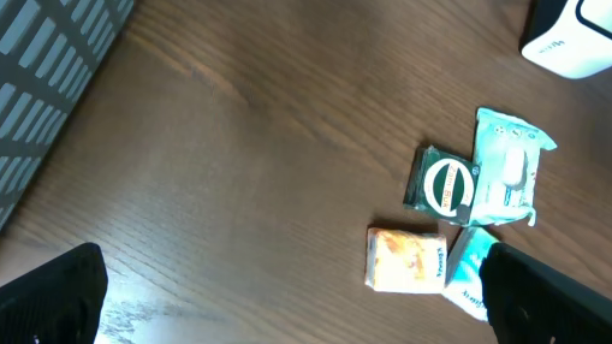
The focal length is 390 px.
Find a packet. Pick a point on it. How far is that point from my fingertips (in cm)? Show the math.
Where the fingertips would meet: pixel (286, 266), depth ≈ 9.5 cm
Packet: pixel (510, 141), depth ≈ 40.9 cm
Ahead = object depth - fingertip depth = 40.9 - 9.5 = 31.4 cm
Right of the fingertips ≈ 23.2 cm
Down from the fingertips ≈ -2.0 cm
Distance = √(ahead² + right² + down²) = √(31.4² + 23.2² + (-2.0)²) = 39.1 cm
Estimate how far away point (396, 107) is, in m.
0.407
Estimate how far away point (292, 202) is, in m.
0.368
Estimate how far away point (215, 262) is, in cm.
34.5
